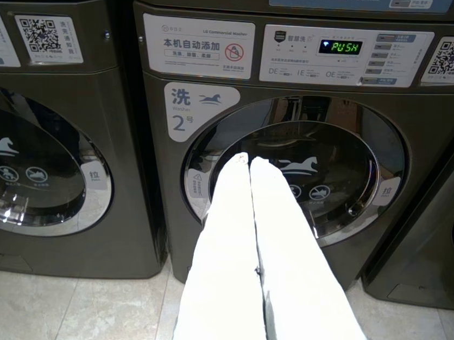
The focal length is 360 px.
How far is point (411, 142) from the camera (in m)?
0.761
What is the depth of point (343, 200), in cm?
93.4
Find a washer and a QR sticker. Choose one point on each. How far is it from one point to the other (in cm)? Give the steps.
Washer: at (2, 126), depth ~ 81.2 cm
QR sticker: at (48, 32), depth ~ 62.7 cm
Gap across the image ~ 23.3 cm
Depth gap = 81.2 - 62.7 = 18.5 cm
Total distance = sqrt(gap across the image**2 + depth gap**2) = sqrt(23.3**2 + 18.5**2) = 29.8 cm
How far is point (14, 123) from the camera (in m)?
0.799
